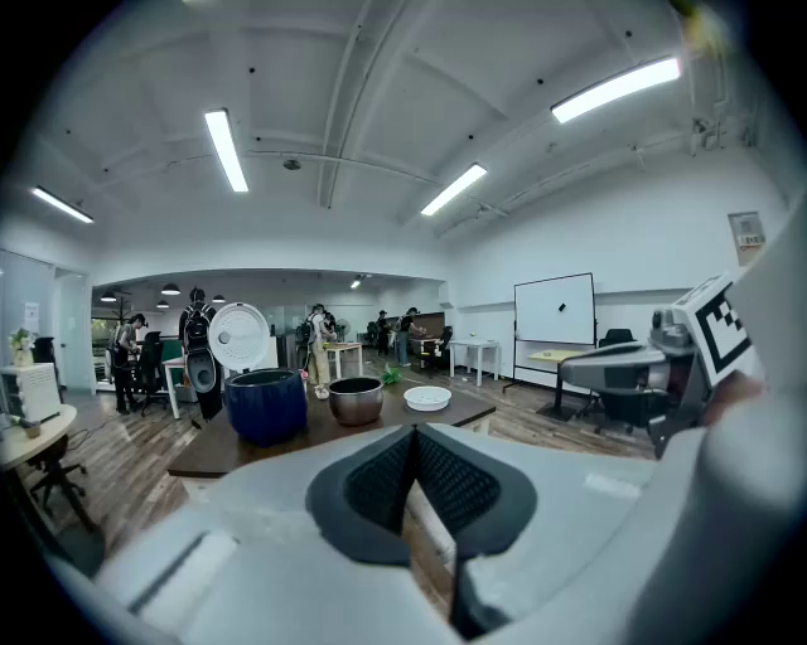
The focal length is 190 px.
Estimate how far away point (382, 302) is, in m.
6.341
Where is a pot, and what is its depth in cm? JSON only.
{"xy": [357, 399], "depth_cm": 62.0}
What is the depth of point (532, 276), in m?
2.632
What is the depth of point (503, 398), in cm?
248.4
